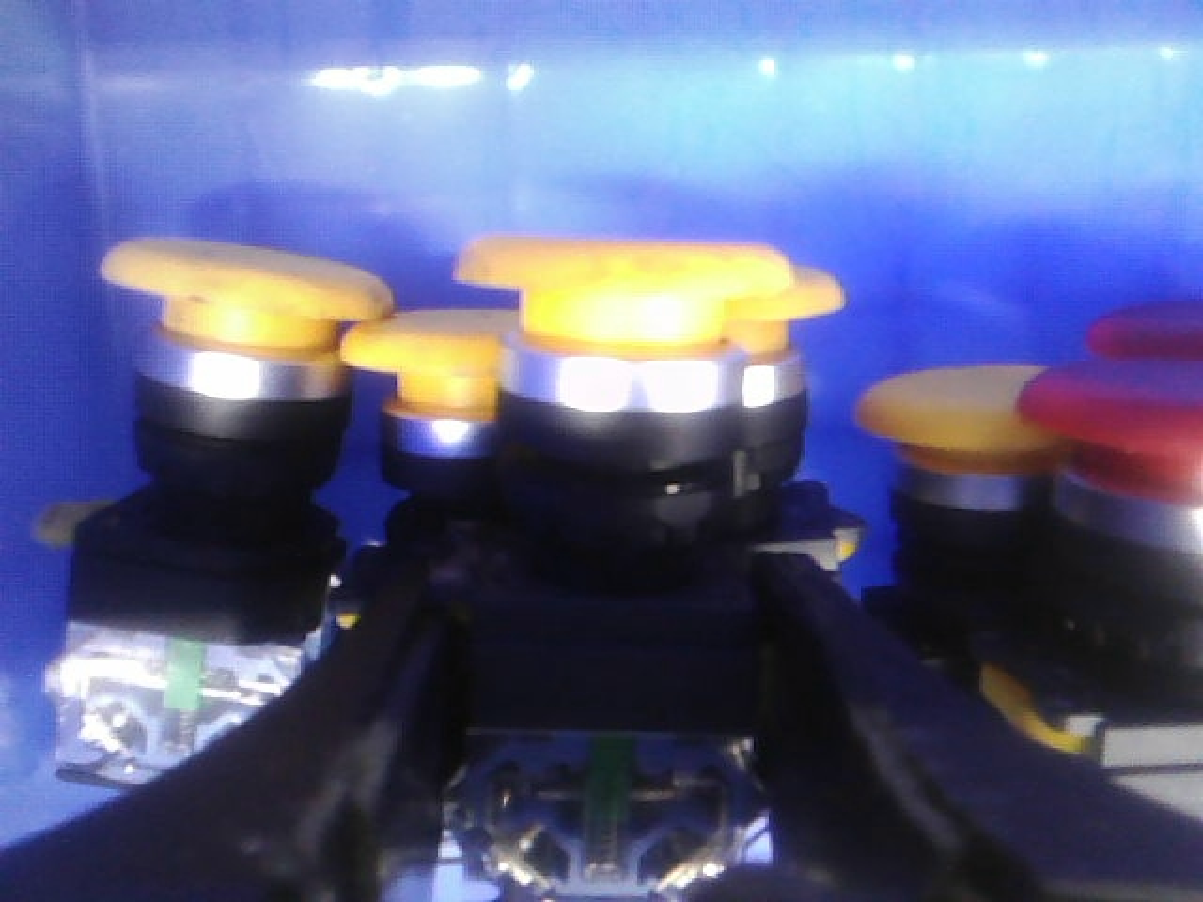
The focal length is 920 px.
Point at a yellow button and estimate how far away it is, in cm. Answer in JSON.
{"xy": [440, 352], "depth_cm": 12.1}
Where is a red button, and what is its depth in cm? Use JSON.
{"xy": [1162, 329], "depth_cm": 13.7}
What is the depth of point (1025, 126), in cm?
15.3
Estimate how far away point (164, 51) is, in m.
0.150
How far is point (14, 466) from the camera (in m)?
0.133
